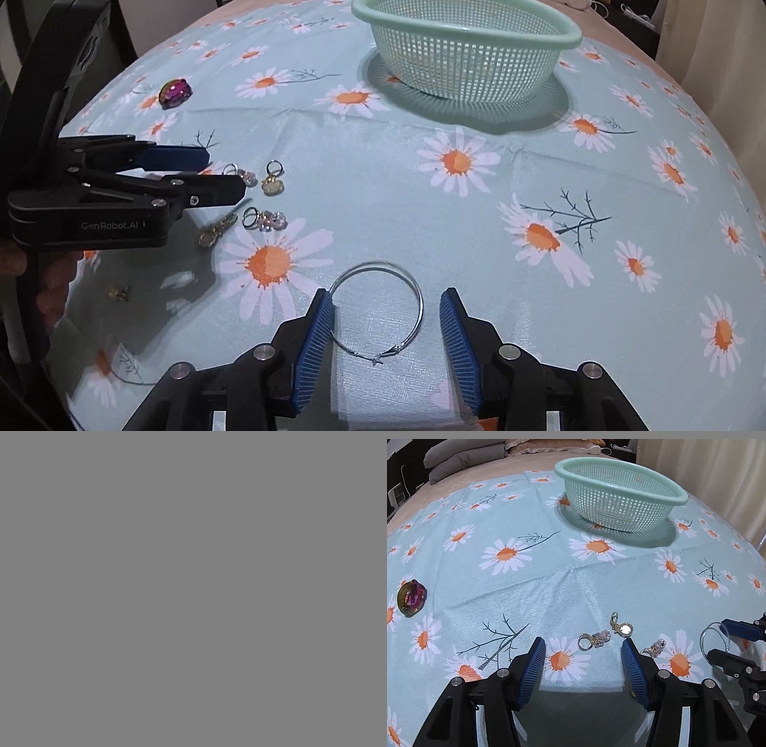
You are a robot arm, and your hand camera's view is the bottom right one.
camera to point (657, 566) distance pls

7.2 in

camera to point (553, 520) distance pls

8.7 in

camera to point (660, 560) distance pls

7.5 in

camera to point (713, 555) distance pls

8.8 in

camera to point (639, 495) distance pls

5.6 in

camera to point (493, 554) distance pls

6.7 in

